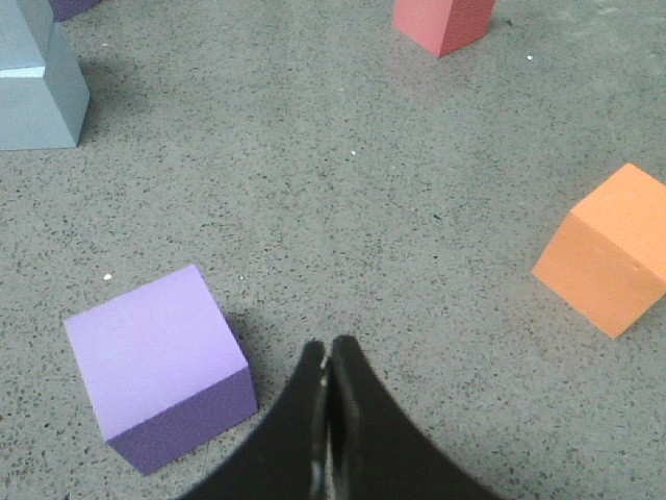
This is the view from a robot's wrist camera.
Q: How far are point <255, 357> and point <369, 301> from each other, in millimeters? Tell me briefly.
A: Point <255, 357> and point <369, 301> are 75 mm apart.
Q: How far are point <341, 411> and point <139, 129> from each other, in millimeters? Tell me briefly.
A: Point <341, 411> and point <139, 129> are 345 mm apart.
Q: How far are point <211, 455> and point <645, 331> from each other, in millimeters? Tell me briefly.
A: Point <211, 455> and point <645, 331> are 253 mm apart.
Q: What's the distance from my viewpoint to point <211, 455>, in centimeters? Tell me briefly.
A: The estimated depth of point <211, 455> from the camera is 25.2 cm.
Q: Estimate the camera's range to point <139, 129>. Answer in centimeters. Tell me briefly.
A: Looking through the camera, point <139, 129> is about 38.4 cm away.
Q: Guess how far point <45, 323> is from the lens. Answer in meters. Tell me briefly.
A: Point <45, 323> sits 0.289 m from the camera.
